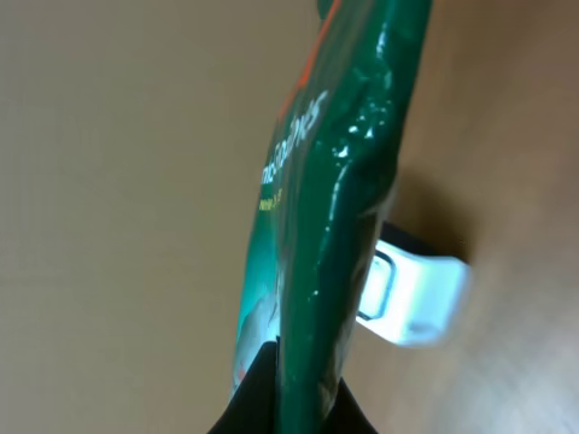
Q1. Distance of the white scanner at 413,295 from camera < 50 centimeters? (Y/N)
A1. Y

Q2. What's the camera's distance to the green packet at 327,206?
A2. 6.2 centimeters

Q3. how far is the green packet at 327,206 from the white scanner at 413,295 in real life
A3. 29.6 centimeters

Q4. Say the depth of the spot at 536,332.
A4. 29.8 centimeters

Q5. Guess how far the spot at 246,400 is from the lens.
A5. 6.5 centimeters

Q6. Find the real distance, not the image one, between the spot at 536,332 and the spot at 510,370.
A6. 4.3 centimeters

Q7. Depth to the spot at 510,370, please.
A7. 31.7 centimeters

